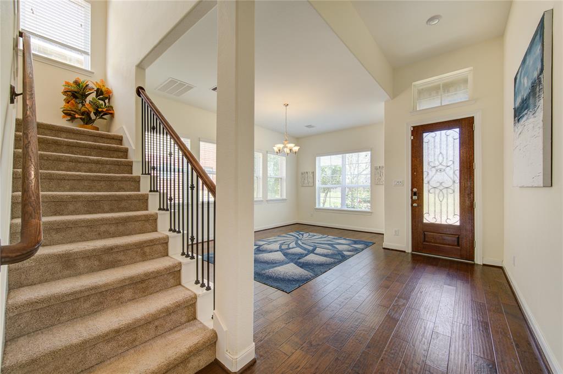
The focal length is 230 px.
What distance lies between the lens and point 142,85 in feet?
10.1

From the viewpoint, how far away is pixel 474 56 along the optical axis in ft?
11.6

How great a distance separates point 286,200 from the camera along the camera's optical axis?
705cm

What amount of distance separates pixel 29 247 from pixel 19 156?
199 centimetres

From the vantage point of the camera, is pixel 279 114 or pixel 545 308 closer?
pixel 545 308

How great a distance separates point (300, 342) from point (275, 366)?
297 mm

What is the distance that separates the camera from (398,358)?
1572 mm

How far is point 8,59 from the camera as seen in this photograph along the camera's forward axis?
1179mm

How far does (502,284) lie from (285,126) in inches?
204

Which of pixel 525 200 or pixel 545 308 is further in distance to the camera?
pixel 525 200

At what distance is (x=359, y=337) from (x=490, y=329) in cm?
113

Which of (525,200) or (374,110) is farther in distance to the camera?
(374,110)

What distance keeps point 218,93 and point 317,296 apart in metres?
2.21

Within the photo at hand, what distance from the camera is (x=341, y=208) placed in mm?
6539

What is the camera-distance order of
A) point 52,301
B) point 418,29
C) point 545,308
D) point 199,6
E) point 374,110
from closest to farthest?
point 52,301 → point 545,308 → point 199,6 → point 418,29 → point 374,110

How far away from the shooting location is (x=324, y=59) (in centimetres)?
310

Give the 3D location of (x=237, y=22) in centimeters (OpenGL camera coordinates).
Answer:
(-28, 106, -145)

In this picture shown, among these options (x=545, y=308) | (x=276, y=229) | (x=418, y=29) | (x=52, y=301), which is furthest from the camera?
(x=276, y=229)

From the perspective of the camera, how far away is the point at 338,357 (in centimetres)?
158

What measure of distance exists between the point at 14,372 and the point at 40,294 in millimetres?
374

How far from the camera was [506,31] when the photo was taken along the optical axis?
3160mm

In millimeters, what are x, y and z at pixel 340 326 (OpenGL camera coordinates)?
(504, -1191, -1924)

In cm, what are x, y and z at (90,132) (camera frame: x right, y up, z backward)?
(-245, 70, -290)
